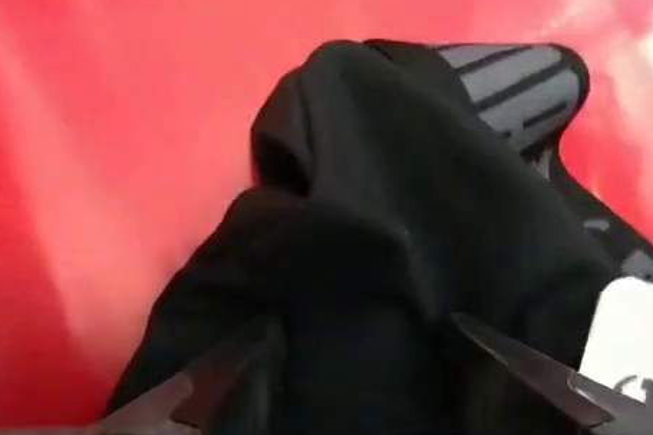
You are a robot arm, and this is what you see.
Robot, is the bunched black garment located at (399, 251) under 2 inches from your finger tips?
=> yes
